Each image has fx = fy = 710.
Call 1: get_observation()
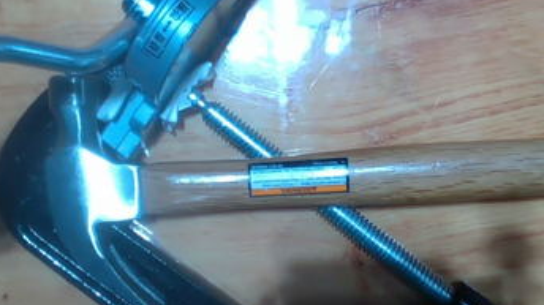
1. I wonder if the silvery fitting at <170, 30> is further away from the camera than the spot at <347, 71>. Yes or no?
no
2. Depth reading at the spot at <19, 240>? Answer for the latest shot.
~42 cm
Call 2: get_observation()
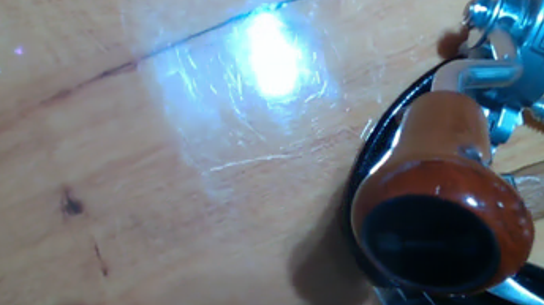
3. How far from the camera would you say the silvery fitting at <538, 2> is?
~34 cm
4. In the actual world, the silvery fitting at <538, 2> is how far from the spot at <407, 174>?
~19 cm
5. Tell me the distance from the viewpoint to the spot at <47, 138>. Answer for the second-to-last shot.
~41 cm
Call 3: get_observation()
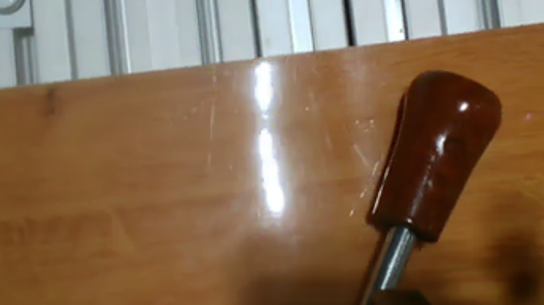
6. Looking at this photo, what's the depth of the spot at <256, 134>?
~34 cm
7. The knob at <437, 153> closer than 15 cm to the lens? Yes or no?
no
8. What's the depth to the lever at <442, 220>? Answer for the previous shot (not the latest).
~19 cm
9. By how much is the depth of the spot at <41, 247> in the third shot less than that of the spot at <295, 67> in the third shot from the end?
8 cm
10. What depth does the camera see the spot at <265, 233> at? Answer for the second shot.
~41 cm
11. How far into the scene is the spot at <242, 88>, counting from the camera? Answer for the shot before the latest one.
~41 cm
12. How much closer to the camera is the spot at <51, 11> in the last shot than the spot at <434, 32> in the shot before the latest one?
7 cm
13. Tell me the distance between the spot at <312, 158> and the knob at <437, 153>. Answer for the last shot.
~7 cm
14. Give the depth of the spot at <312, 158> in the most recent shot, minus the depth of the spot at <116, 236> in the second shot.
-6 cm
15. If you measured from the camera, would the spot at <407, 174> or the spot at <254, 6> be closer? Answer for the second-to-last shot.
the spot at <407, 174>
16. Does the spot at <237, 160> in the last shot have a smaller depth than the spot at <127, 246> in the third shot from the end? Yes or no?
yes
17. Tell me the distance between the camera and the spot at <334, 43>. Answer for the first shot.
~42 cm
